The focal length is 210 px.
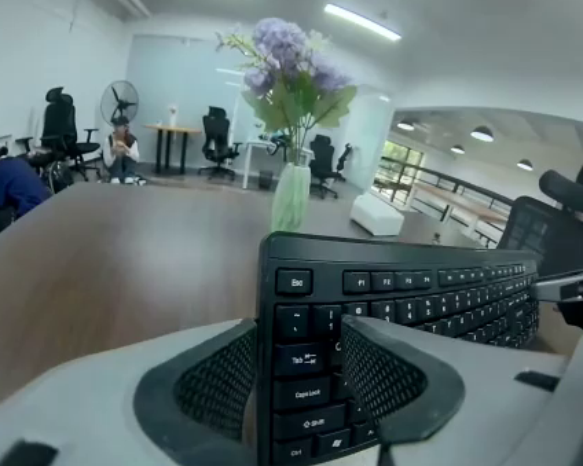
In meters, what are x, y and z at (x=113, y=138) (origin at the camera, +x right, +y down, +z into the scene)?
(-2.060, -1.047, 1.817)

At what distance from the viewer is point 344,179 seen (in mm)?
5415

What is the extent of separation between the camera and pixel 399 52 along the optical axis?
3180 mm

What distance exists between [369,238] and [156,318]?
38.8cm

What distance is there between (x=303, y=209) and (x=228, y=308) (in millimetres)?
194

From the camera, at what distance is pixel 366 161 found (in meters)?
4.468

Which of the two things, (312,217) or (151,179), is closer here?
(312,217)

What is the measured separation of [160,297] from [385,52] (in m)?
5.244

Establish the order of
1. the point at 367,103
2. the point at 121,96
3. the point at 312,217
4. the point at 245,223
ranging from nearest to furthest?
the point at 245,223 → the point at 312,217 → the point at 121,96 → the point at 367,103

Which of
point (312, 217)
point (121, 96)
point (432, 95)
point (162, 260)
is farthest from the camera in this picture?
point (432, 95)

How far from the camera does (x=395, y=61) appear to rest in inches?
128.78

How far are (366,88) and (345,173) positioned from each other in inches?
89.00

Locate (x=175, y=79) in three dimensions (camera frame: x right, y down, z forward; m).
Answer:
(-2.027, -2.607, 2.752)

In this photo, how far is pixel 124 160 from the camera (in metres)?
2.066

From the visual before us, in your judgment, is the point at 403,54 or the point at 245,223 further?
the point at 403,54

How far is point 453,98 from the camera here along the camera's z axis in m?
2.470

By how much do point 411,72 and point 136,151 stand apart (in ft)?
16.869

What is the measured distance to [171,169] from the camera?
3.125 metres

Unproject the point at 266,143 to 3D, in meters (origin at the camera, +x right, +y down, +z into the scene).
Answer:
(-0.369, -1.277, 2.792)

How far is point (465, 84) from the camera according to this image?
220.2 cm

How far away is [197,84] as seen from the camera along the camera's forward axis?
2885 millimetres

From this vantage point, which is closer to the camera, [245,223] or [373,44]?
[245,223]

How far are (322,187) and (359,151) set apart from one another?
1.763 meters
